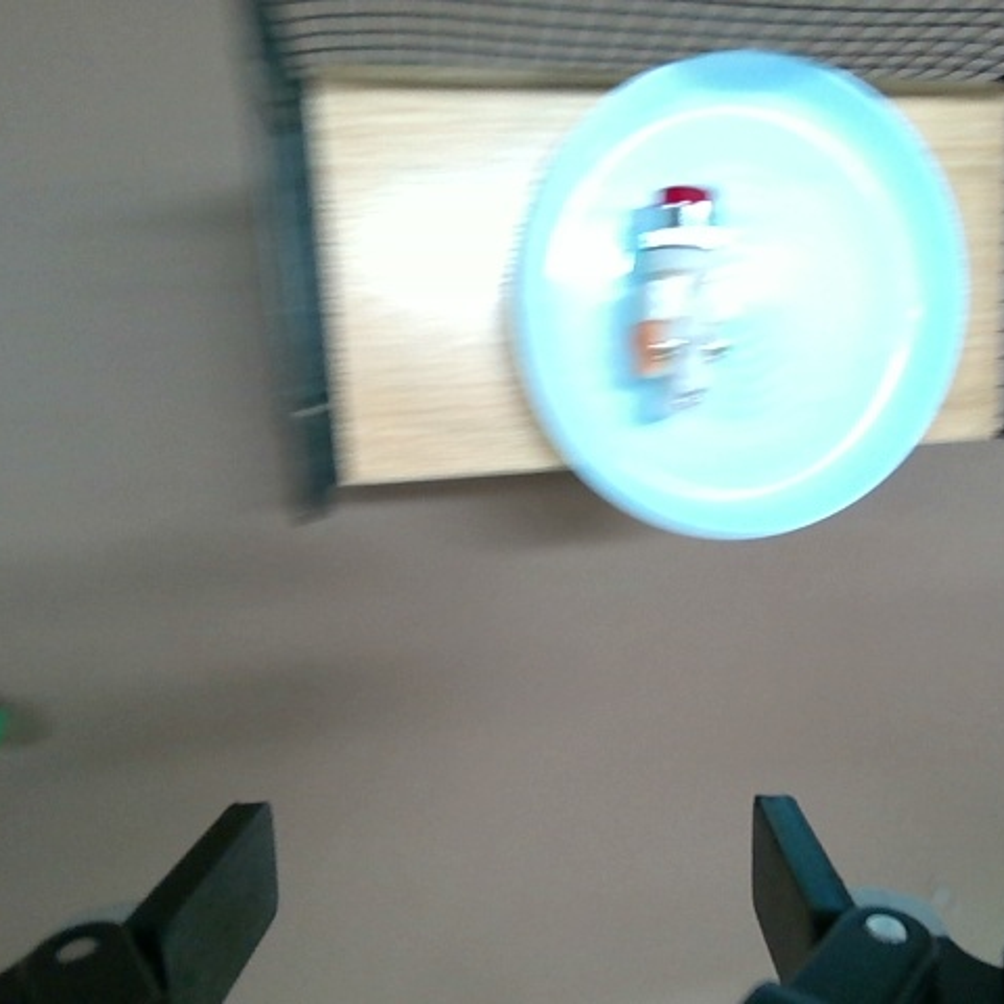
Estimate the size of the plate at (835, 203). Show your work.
Physical size ≈ 18.5 cm
Opposite edges: (741, 53), (741, 536)
Apparent size = 536 - 53 = 483 px
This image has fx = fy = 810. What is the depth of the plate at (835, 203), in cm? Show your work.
Distance from the camera = focal length * physical size / apparent size = 810 * 18.5 / 483 = 31.0 cm
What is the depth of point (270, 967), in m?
0.510
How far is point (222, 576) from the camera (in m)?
0.463
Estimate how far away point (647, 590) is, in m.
0.516
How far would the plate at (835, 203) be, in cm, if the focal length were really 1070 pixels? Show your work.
Distance from the camera = focal length * physical size / apparent size = 1070 * 18.5 / 483 = 41.0 cm
